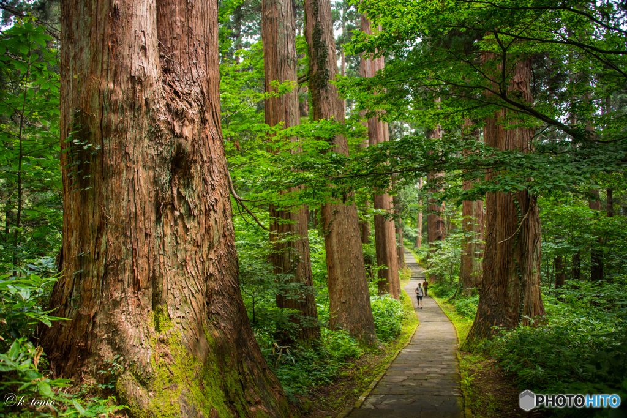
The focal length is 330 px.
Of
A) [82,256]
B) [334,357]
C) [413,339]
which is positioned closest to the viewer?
[82,256]

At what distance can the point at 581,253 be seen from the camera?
13039 millimetres

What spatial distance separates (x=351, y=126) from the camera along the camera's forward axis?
20.6ft

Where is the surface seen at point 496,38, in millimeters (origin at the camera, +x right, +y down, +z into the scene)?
(2570, -2394, 4684)

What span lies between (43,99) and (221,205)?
3425 millimetres

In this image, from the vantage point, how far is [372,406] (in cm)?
509

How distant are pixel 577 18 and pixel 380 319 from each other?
9254 mm

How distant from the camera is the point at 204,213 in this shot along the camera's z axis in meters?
3.39

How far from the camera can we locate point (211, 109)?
3.60 meters

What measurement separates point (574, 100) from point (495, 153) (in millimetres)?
2306

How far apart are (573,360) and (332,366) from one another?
3.88 m

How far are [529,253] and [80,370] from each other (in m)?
8.69

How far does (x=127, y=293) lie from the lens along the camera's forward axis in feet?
9.38

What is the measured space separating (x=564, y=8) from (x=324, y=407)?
20.9 ft

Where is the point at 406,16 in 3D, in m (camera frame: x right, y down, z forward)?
(1.43, -2.94, 5.11)

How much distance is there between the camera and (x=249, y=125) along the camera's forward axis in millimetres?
7129

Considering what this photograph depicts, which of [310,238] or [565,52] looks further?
[310,238]

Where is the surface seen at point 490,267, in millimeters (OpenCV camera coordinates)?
(4576, 1523, 8656)

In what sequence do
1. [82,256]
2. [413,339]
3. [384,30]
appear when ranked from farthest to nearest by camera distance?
[413,339], [384,30], [82,256]

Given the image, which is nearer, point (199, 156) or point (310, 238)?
point (199, 156)

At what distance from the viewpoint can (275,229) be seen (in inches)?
290

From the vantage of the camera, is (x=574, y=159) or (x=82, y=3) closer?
(x=82, y=3)

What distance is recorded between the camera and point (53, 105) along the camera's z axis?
15.4ft
